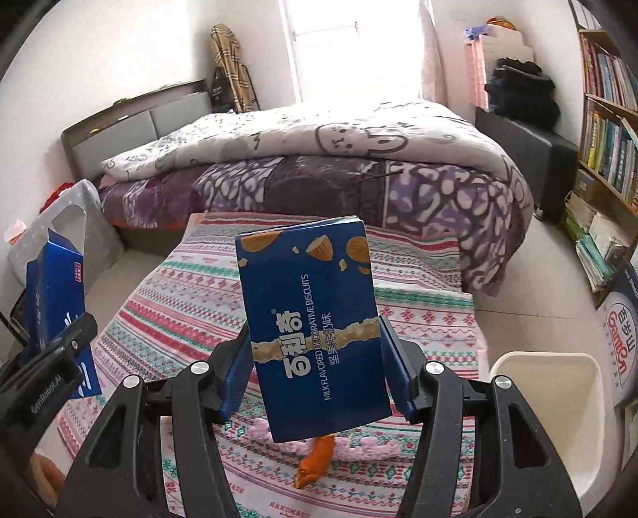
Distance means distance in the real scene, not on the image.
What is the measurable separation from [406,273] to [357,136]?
32.9 cm

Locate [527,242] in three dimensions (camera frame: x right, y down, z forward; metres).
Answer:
(0.840, -0.074, 0.728)

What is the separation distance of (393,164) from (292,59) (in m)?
2.44

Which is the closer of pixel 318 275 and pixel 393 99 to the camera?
pixel 318 275

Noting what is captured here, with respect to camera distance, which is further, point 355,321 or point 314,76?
point 314,76

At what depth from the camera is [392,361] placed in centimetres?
8.6

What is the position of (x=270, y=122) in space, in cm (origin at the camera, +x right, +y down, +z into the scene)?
(-14.9, -42.4, 66.3)

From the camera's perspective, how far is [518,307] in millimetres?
541

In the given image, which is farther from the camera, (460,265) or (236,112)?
(236,112)

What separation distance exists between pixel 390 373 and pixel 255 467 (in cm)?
21.4

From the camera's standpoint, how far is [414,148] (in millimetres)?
449

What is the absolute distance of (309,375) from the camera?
0.09 m

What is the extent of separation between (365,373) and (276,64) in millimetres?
2884

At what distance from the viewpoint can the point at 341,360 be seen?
9.6cm

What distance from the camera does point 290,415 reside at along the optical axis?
91mm

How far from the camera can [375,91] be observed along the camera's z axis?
6.500 feet

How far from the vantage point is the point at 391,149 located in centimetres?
47.0

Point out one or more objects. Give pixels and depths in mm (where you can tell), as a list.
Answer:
- bookshelf (610, 120)
- tablecloth (191, 287): 394 mm
- blue biscuit box (315, 319): 96 mm
- bright window (351, 48)
- cream bin (558, 399)
- bed (319, 167): 502 mm
